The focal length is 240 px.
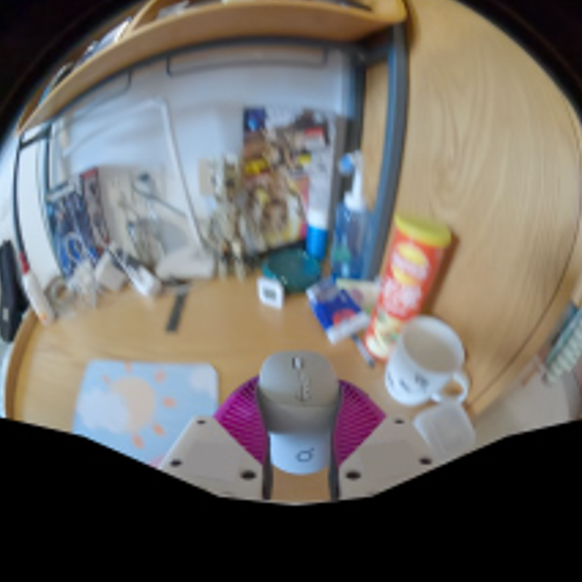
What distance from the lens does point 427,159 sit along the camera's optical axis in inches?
10.72

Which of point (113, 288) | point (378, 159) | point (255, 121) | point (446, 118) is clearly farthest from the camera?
point (113, 288)

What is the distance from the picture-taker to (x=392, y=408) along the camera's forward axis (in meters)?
0.28

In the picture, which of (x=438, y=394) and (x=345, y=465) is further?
(x=438, y=394)

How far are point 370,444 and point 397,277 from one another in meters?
0.22

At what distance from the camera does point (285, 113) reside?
376mm

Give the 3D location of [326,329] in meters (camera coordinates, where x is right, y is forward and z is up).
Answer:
(0.058, 0.385, -0.062)

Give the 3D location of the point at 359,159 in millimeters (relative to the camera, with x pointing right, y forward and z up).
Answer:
(116, 353, 224)

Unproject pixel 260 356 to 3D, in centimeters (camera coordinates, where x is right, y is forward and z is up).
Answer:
(-4.6, 35.2, -9.9)

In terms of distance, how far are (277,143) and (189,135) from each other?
21.4 centimetres

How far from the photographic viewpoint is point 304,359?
148 millimetres

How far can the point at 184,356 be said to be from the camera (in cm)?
34.0

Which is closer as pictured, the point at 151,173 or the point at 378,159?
the point at 378,159

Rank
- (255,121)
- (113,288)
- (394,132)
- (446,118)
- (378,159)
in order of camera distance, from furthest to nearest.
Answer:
1. (113,288)
2. (378,159)
3. (255,121)
4. (394,132)
5. (446,118)

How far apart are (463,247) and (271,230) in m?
0.40

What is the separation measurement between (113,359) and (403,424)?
0.43 meters

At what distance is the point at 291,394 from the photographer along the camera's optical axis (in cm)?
12.2

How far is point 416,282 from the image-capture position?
0.831ft

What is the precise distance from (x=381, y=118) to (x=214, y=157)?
0.37 meters

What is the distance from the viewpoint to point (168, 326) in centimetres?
39.0

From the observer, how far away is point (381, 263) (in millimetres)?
457

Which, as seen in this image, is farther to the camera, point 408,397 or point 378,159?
point 378,159

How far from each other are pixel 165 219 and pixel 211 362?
0.40 m
